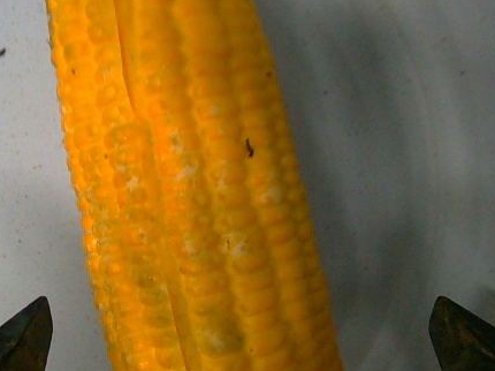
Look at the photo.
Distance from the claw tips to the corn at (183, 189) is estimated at 1.3 inches.
